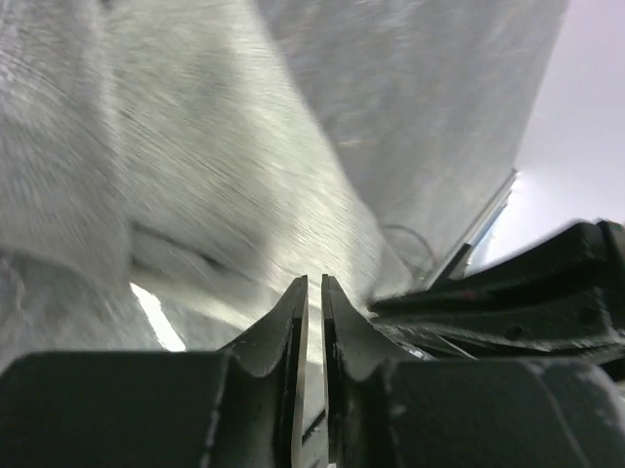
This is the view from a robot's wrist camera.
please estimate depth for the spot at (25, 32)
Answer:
8.1 cm
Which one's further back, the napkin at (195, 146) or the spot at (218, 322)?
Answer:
The spot at (218, 322)
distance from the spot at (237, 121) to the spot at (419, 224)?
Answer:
25.0 cm
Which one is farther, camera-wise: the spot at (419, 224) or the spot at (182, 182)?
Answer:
The spot at (419, 224)
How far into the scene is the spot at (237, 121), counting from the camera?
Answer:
13.3 cm
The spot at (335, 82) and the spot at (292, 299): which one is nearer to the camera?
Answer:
The spot at (292, 299)
